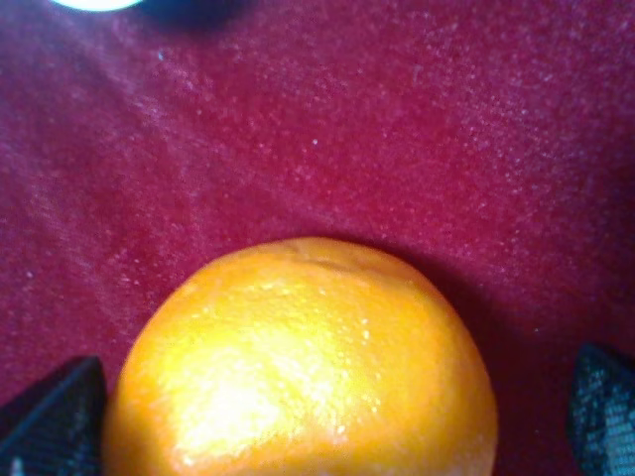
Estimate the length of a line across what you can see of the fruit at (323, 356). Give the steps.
True span ~ 6.5 cm
Endpoints: (127, 356), (480, 356)
Span in the image = 480 - 127 = 353 px
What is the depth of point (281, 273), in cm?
10.6
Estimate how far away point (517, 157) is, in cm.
13.2
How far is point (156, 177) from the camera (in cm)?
13.4
